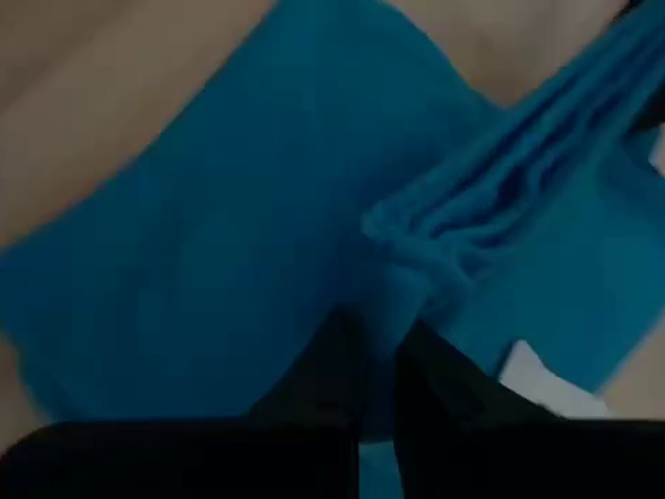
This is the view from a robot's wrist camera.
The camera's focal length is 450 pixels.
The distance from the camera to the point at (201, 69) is 0.16 m.
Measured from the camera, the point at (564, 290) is 0.18 m away.
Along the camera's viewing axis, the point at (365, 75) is 0.18 m out.
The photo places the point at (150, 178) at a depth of 0.15 m.
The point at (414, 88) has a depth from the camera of 0.18 m.
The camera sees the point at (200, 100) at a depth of 0.16 m.
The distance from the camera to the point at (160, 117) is 0.16 m.
